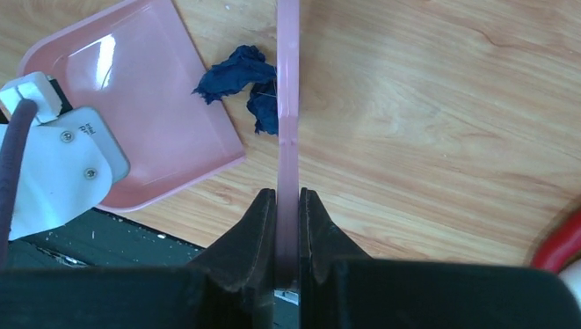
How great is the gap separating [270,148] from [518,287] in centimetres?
28.2

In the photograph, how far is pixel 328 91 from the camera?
0.290 metres

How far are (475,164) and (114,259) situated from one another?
1.113 feet

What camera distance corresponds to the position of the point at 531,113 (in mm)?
275

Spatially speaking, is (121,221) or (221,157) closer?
(221,157)

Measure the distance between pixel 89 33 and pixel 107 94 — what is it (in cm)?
5.0

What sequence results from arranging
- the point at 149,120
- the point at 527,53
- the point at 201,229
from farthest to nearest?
the point at 201,229 > the point at 149,120 > the point at 527,53

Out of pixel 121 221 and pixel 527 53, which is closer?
pixel 527 53

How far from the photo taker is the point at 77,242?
370 mm

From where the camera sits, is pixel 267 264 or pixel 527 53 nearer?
pixel 267 264

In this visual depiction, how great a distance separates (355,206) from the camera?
0.320m

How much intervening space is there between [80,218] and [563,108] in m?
0.420

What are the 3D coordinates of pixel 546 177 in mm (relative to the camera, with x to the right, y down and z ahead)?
(197, 10, 291)

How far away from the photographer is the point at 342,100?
29.0 centimetres

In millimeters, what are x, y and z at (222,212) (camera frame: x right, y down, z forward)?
(-61, 43, 339)

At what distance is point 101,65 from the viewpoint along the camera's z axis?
1.003 feet

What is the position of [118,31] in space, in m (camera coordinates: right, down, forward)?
(-0.137, -0.106, 0.294)

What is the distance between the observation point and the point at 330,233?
98mm

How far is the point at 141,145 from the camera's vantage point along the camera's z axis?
327 millimetres

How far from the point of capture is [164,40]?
0.292m

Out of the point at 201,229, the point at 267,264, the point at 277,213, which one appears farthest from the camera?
the point at 201,229

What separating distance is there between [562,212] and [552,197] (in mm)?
16

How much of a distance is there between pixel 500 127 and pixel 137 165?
30.0cm
